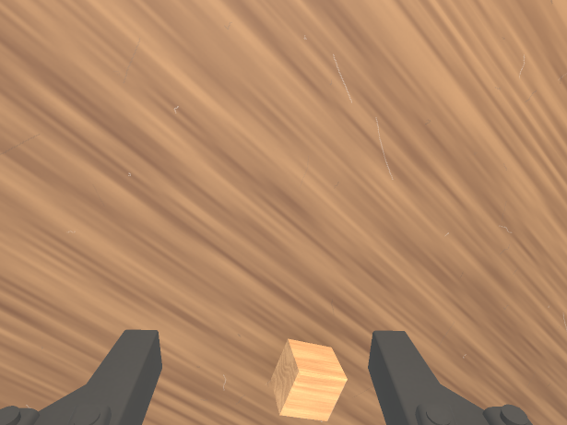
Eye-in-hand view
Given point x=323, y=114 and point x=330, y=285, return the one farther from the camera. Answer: point x=330, y=285
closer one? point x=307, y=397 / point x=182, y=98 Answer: point x=182, y=98
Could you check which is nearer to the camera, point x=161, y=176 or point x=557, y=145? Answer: point x=161, y=176
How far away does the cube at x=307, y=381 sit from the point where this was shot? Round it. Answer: 7 inches
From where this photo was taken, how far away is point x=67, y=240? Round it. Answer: 6 inches
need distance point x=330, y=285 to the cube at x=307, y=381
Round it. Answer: 2 inches
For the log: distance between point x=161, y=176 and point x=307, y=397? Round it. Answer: 5 inches
